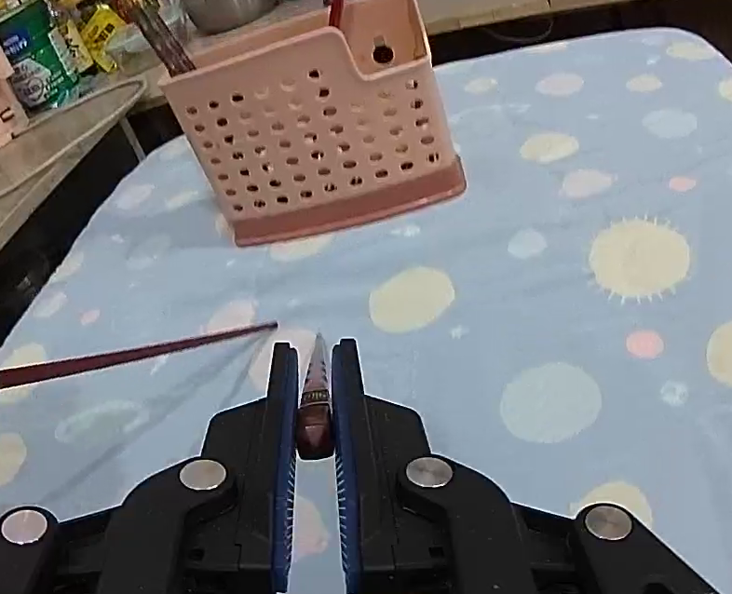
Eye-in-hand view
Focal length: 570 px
**Question:** How far away does point (731, 438) sit from the point where this was shot? A rough figure will do.
**Answer:** 8 inches

**Question:** Let me know the depth of point (109, 159). A rough figure will do.
**Answer:** 30 inches

**Question:** Estimate the distance from the camera to point (279, 546). A rough figure will do.
**Answer:** 3 inches

**Question:** Depth reading at point (577, 402)? A rough figure will do.
**Answer:** 10 inches

